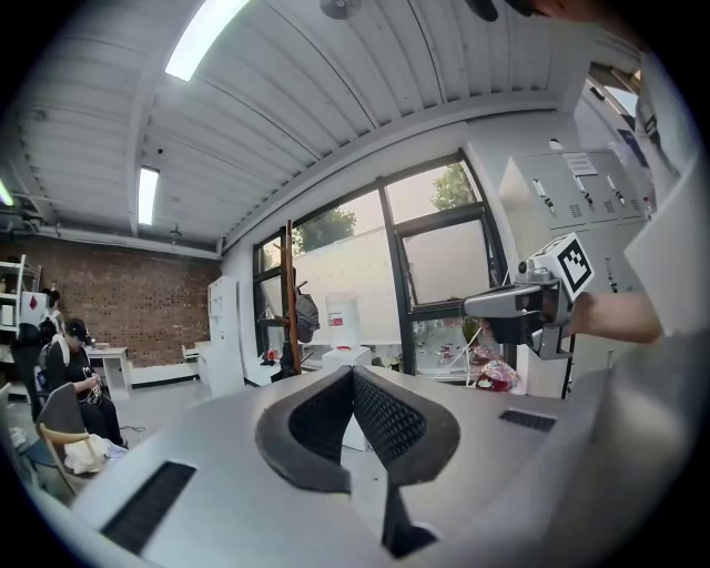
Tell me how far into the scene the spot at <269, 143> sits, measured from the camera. 135 cm.
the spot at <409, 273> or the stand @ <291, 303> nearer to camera The stand @ <291, 303>.
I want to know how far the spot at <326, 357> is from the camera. 125 cm.
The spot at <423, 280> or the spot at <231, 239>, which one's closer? The spot at <423, 280>.
